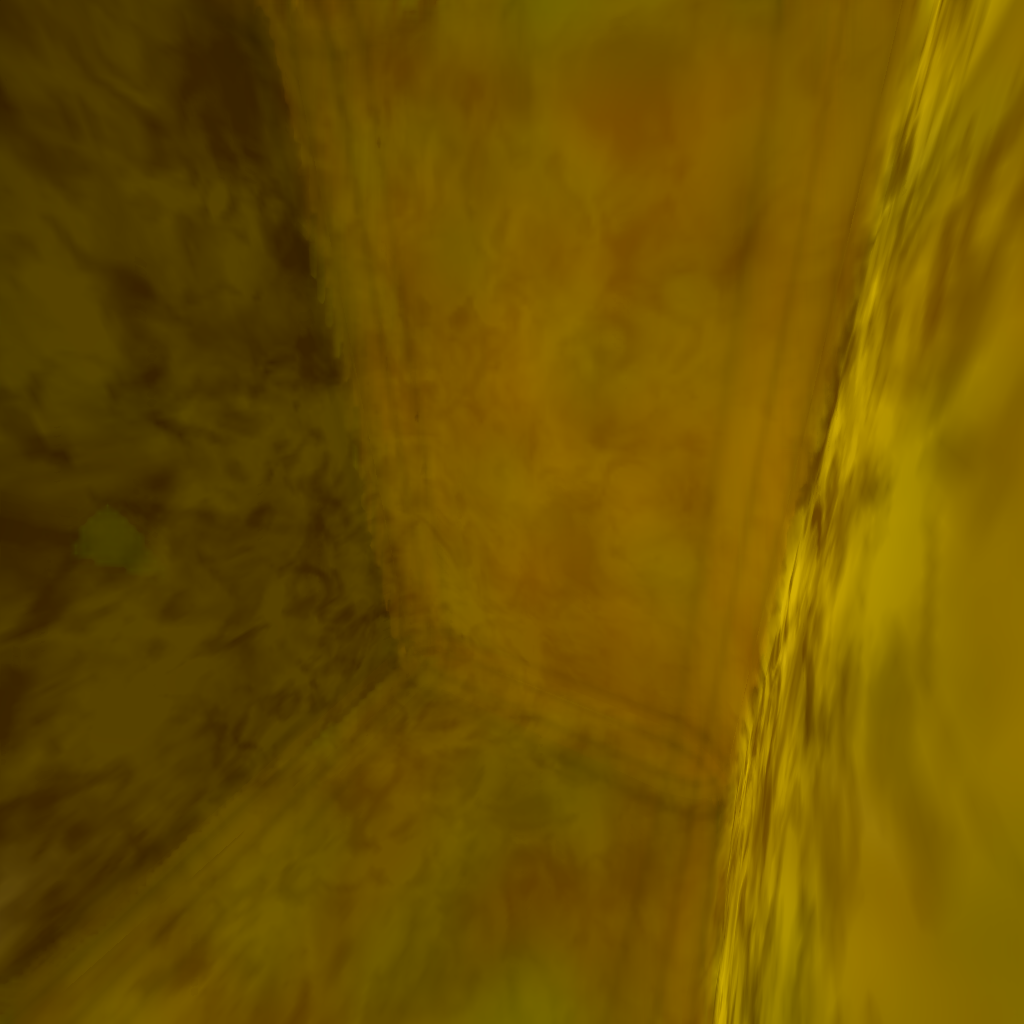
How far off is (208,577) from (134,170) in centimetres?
19.7

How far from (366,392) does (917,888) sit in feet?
1.065

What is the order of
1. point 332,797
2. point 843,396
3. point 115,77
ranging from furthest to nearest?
point 332,797 > point 115,77 > point 843,396

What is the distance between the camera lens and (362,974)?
21.4 cm

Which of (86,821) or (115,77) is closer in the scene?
(115,77)

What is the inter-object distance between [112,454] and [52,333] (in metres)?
0.052

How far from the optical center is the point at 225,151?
21.5 cm

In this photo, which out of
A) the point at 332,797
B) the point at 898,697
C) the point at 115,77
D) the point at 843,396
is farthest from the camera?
the point at 332,797

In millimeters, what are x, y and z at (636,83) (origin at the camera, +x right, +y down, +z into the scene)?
(53, -181, 178)

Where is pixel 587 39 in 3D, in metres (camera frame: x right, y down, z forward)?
(0.032, -0.203, 0.180)

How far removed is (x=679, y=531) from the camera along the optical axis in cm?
24.2

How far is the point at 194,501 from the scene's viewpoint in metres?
0.228

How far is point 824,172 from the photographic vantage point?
0.154 meters

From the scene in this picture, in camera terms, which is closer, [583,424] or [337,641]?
[583,424]

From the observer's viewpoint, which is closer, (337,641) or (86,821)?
(86,821)

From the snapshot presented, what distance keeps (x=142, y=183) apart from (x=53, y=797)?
0.941 feet

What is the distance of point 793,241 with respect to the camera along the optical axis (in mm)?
168

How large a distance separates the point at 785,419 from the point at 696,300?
0.068 meters

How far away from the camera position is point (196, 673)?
0.243m

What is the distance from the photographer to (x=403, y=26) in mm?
215

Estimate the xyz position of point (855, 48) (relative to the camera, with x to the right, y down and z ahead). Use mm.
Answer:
(113, -152, 138)

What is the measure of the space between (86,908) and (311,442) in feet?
0.891

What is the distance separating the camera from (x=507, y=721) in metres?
0.344
